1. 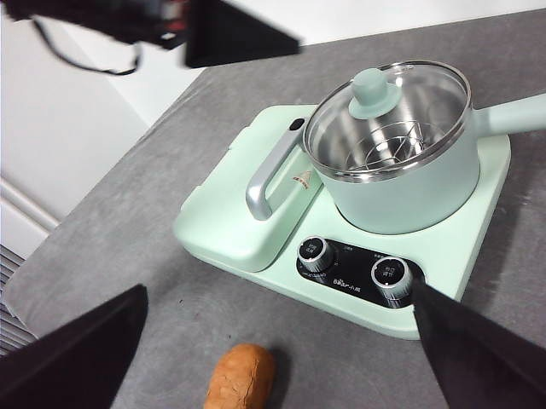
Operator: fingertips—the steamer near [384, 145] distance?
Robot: It's 11.8 inches.
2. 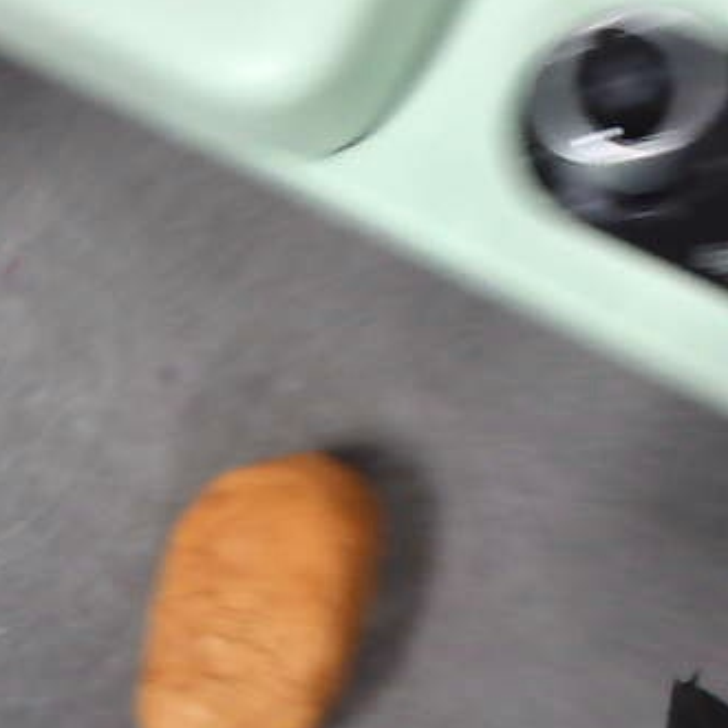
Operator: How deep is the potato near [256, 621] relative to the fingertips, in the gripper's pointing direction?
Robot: About 4.4 inches along the axis.
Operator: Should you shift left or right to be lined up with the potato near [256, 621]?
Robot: My answer: left.
